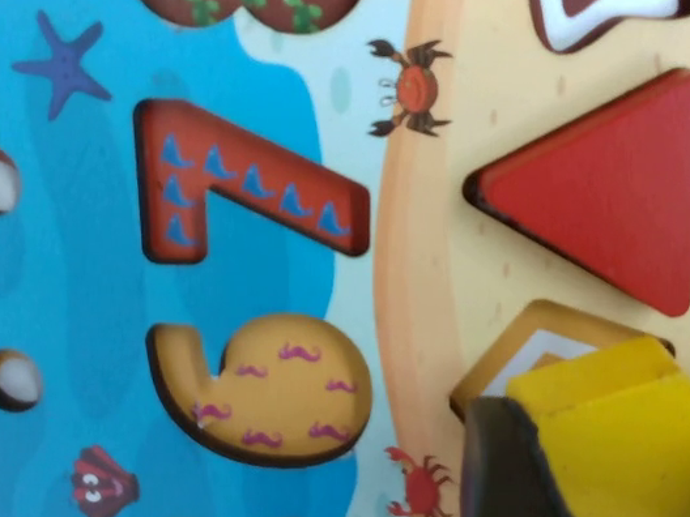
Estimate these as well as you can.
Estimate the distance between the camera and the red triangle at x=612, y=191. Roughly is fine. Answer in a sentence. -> I'd say 12 cm.
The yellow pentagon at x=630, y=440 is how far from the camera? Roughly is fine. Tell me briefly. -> Somewhere near 11 cm.
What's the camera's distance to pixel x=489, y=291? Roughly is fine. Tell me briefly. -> 13 cm.
